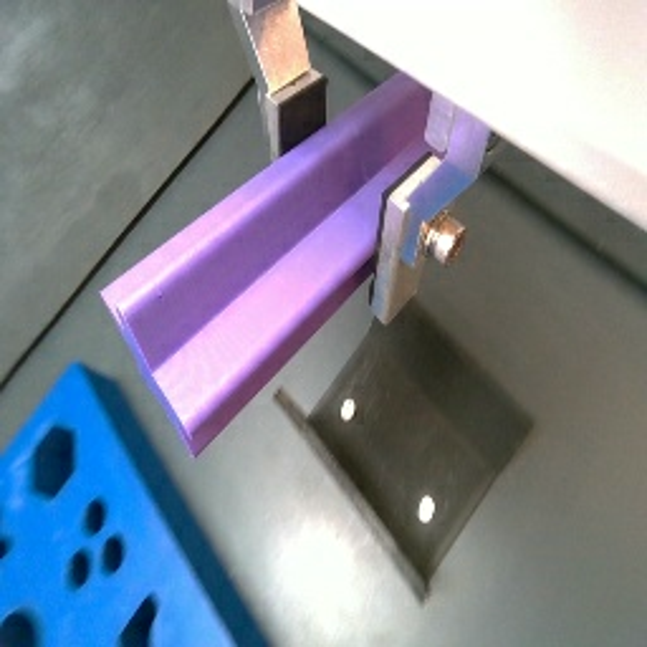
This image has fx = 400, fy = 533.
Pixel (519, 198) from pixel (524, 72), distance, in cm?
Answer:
They're about 30.0cm apart.
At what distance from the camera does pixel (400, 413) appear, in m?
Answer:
Estimated at 0.292m.
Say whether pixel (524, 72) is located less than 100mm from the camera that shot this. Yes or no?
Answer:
Yes
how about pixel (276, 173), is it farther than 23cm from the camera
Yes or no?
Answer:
No
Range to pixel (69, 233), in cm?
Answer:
Approximately 39.0cm.
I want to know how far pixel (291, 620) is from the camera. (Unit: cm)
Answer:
Depth: 27.7cm.
